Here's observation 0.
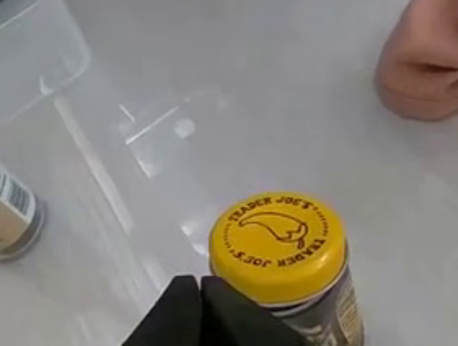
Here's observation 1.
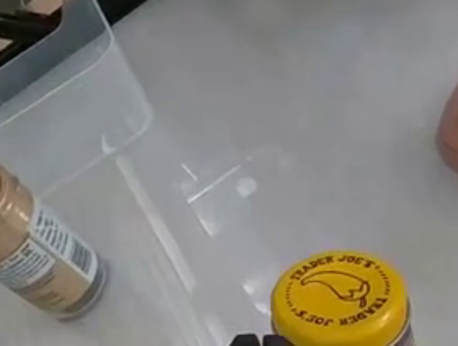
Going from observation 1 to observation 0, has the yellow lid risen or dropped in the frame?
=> risen
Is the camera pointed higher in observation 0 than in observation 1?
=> no
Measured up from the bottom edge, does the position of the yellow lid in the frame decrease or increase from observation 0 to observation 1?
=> decrease
